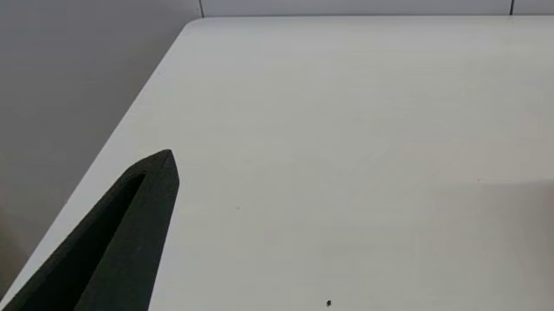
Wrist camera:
point [55, 239] depth (mm) ... 439
depth of point [59, 266] (mm) ... 92
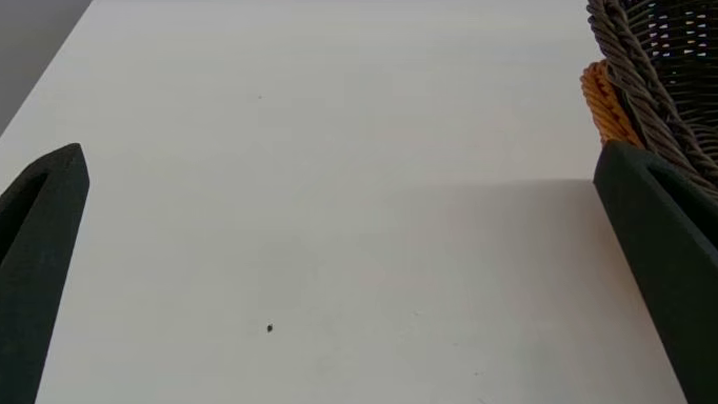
point [341, 187] depth (mm) ... 461
depth of point [168, 322] (mm) ... 366
